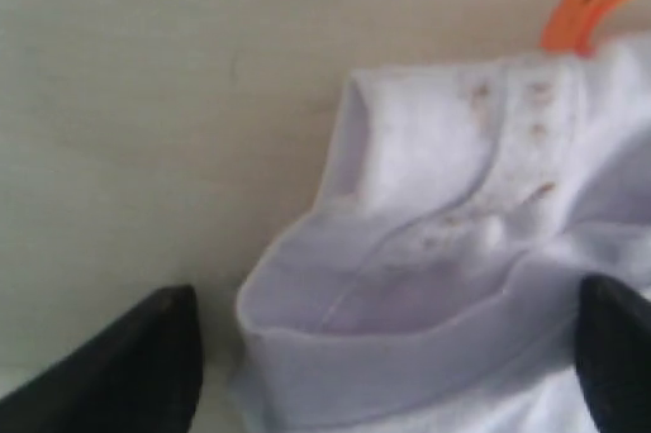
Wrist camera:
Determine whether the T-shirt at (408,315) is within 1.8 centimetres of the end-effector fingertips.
yep
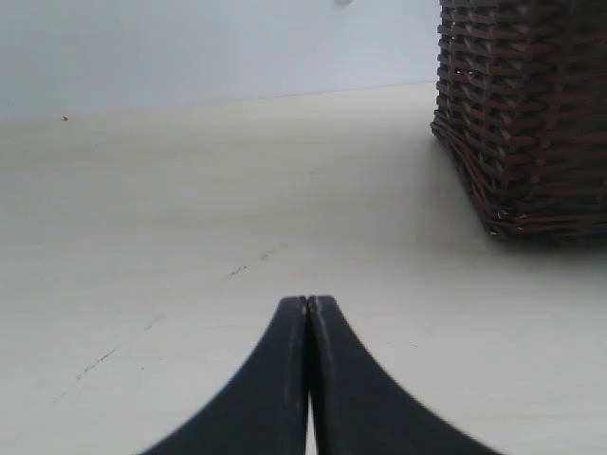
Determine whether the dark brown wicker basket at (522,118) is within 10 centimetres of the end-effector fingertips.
nope
